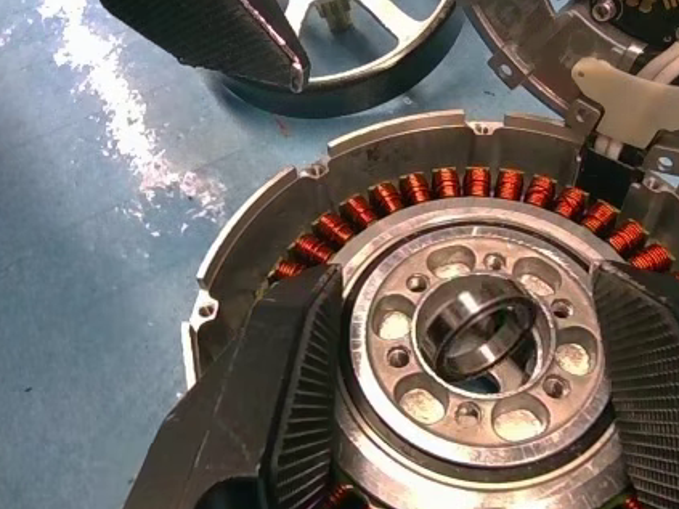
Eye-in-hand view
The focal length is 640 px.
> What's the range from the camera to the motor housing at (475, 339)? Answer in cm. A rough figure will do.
11 cm.
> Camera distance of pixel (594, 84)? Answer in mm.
108 mm.
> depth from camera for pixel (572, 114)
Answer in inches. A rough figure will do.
5 in.
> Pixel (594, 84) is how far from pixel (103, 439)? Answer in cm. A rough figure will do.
12 cm.
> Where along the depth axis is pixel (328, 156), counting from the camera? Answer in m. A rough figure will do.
0.12 m.
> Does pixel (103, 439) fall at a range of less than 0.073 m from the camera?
No.
